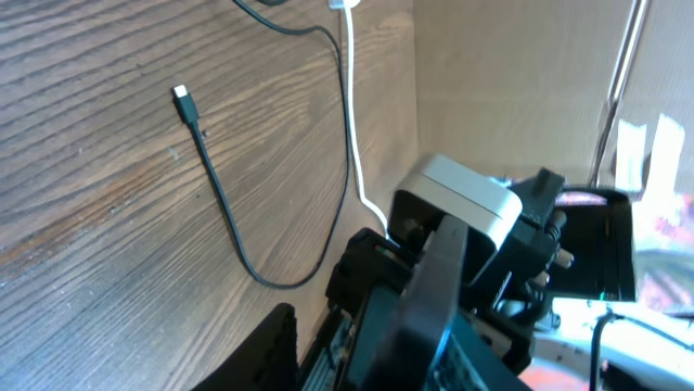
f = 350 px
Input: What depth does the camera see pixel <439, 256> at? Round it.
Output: That's 9 centimeters.
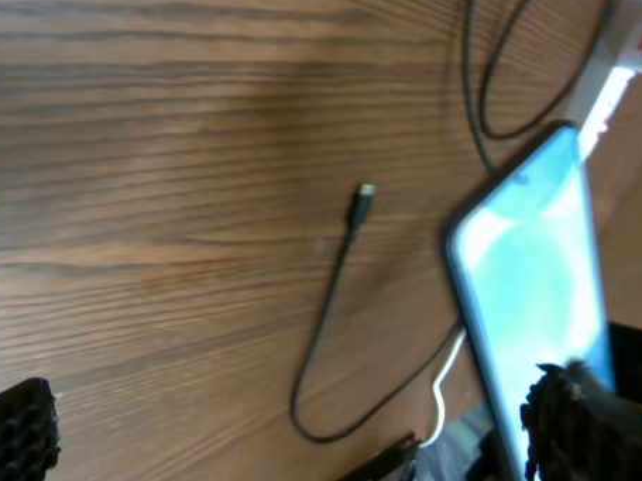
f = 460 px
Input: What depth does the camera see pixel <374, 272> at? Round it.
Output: That's 37 centimeters.
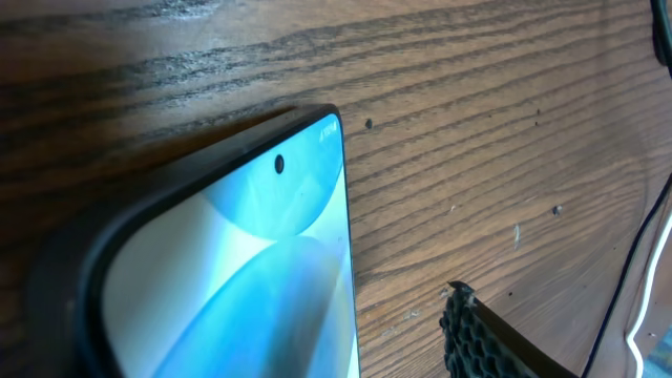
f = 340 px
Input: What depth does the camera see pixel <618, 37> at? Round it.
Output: That's 19 centimeters.
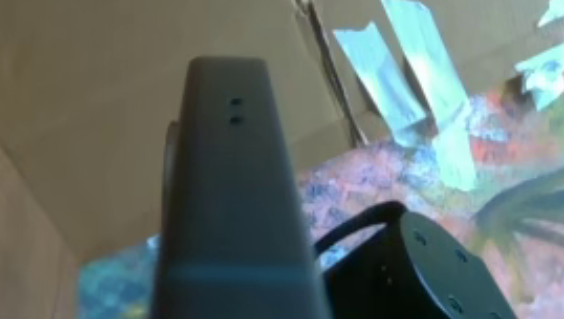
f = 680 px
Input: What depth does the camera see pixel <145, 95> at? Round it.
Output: That's 89 centimeters.
